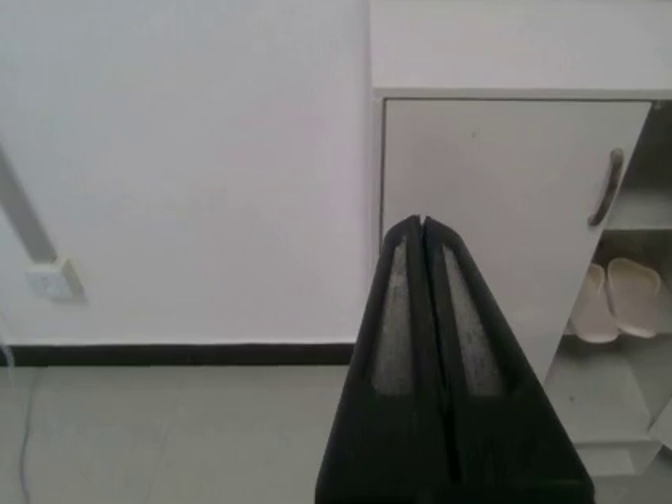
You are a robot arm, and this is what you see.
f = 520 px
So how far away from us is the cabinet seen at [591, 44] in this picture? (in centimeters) 45.7 cm
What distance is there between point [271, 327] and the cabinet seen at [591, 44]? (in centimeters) 70.1 cm
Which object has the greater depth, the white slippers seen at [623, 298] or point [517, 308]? the white slippers seen at [623, 298]
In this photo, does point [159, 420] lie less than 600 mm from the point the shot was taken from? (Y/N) N
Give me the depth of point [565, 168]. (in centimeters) 43.8 cm
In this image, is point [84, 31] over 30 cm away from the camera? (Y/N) Y
